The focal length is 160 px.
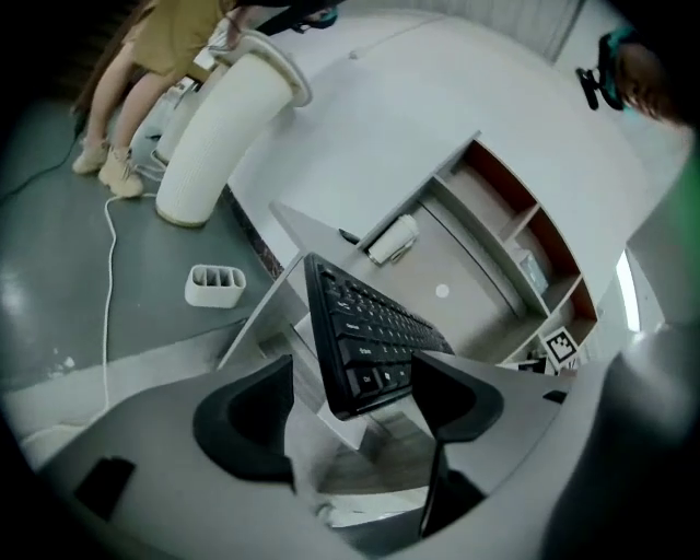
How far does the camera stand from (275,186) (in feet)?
2.48

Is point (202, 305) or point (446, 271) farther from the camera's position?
point (446, 271)

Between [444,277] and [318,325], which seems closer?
[318,325]

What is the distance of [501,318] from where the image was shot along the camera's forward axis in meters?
0.49

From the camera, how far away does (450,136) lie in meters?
0.50

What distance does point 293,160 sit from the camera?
713 mm

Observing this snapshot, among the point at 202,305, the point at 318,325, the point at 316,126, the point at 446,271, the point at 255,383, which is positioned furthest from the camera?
the point at 316,126

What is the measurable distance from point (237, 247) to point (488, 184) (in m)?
1.15

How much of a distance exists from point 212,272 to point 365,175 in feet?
2.24

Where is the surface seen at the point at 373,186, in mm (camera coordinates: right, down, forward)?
(84, -361, 613)

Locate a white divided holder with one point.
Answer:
(216, 286)

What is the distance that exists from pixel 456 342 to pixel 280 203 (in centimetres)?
71.3

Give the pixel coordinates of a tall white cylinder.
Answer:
(230, 131)

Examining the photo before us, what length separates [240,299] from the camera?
22.40 inches

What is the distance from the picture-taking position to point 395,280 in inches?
24.10

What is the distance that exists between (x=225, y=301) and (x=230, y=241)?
0.42 metres

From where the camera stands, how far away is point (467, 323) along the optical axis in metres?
0.54

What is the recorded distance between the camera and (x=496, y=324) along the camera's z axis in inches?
19.64

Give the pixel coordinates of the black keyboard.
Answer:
(366, 327)

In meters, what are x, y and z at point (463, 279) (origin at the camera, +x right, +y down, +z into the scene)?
(0.402, 0.012, 0.535)
